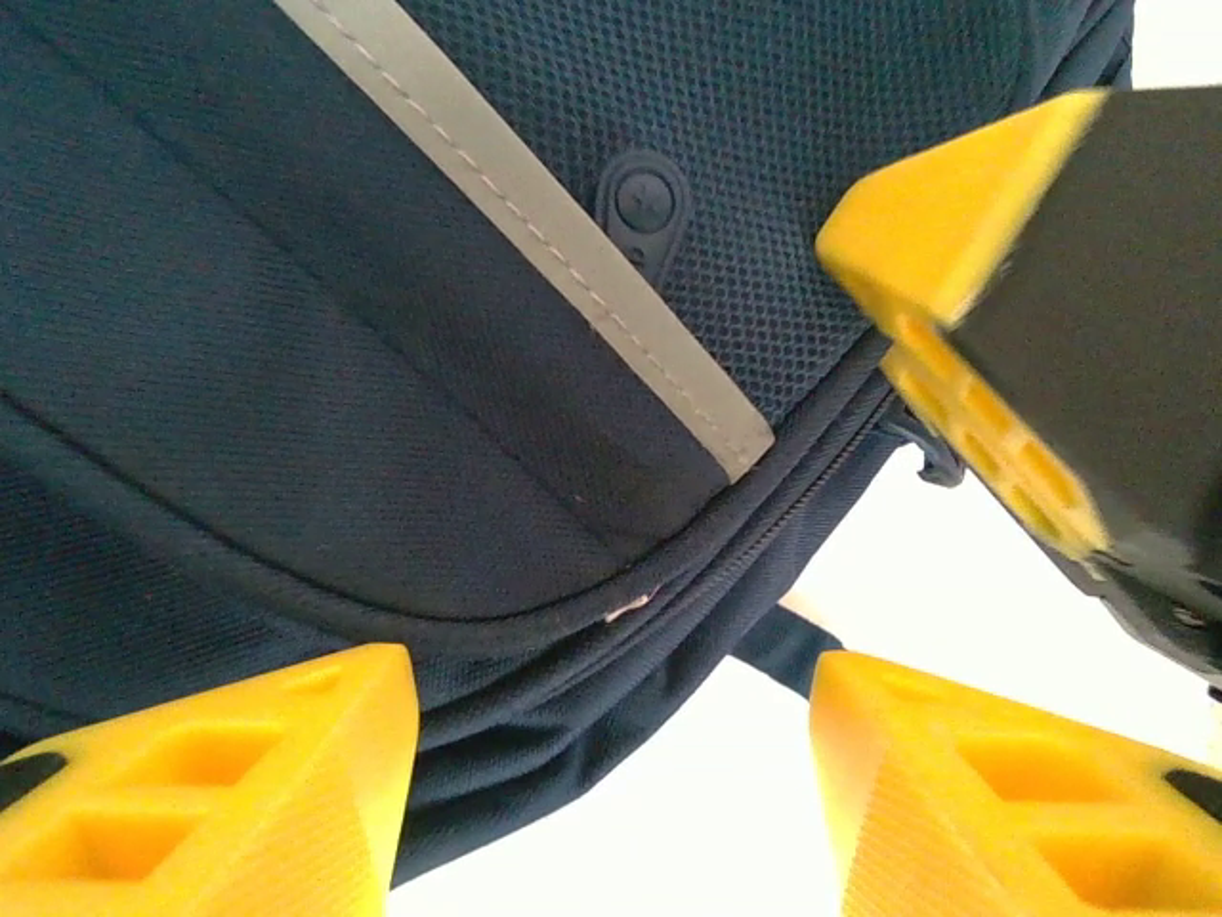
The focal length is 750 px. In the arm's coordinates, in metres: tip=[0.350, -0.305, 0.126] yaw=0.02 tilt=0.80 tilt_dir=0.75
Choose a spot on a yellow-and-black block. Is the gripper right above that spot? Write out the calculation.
Yellow-and-black block: pixel (1032, 323)
Spot straight below the gripper: (474, 673)
Offset right in the image ≈ 0.017 m
Offset up in the image ≈ 0.047 m
Image right, in the arm's axes = (cos(yaw), sin(yaw)) = (cos(0.02), sin(0.02)) = (1.000, 0.020)
Image up, in the arm's axes = (-sin(yaw), cos(yaw)) = (-0.020, 1.000)
Move = offset right * image right + offset up * image up = 0.017 * (1.000, 0.020) + 0.047 * (-0.020, 1.000) = (0.016, 0.047) m
Goal = tip + move = (0.350, -0.305) + (0.016, 0.047) = (0.366, -0.258) m
Distance to move = sqrt(0.016^2 + 0.047^2) = 0.050 m
Lined up (within 0.02 m)? 0.050 >= 0.02, so no
